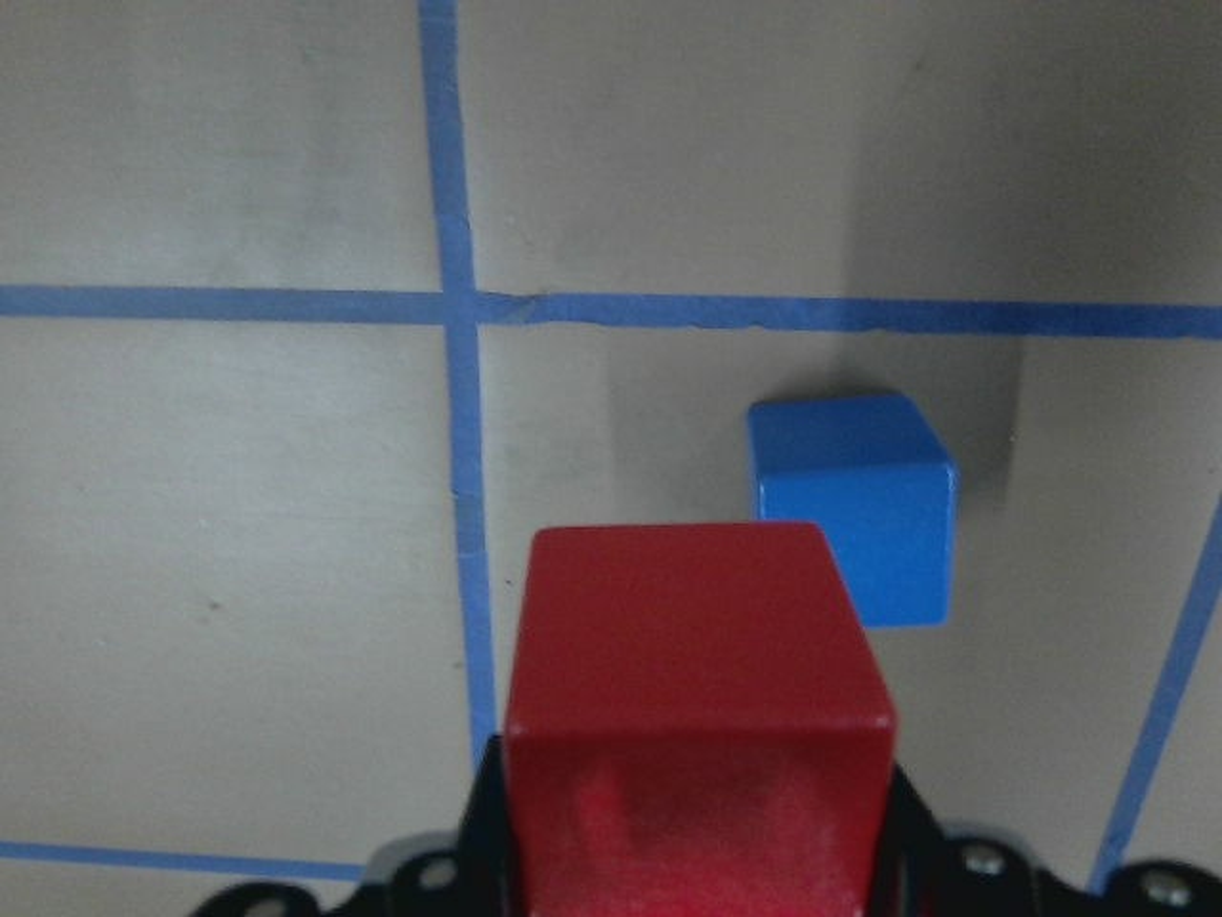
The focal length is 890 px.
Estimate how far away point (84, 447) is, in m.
0.29
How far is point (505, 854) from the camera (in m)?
0.12
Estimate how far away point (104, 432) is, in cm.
28.8
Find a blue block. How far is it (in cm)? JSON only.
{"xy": [854, 467], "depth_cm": 22.4}
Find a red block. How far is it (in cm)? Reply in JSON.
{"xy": [701, 725], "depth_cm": 11.0}
